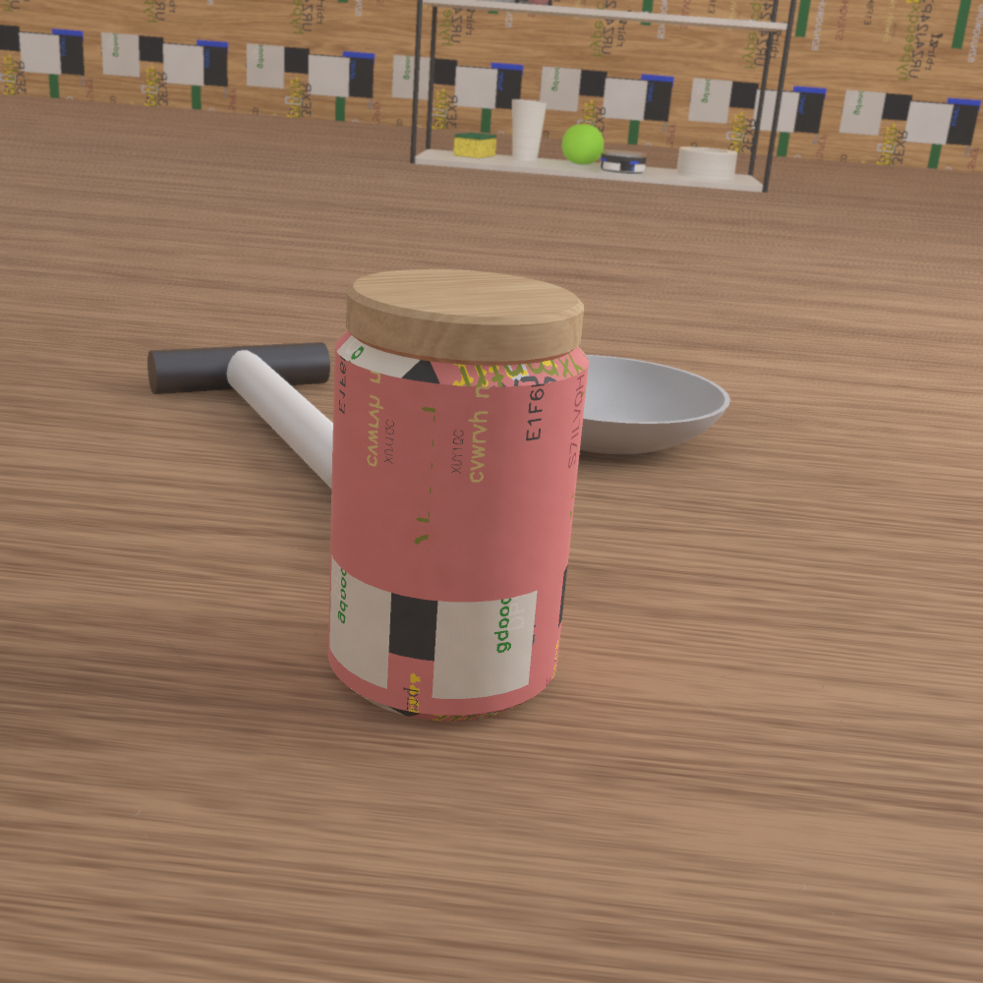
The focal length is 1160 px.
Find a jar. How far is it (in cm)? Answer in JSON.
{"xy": [453, 489], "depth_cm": 35.5}
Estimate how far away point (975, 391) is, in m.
0.86
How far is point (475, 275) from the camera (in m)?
0.40
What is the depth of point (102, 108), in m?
2.86
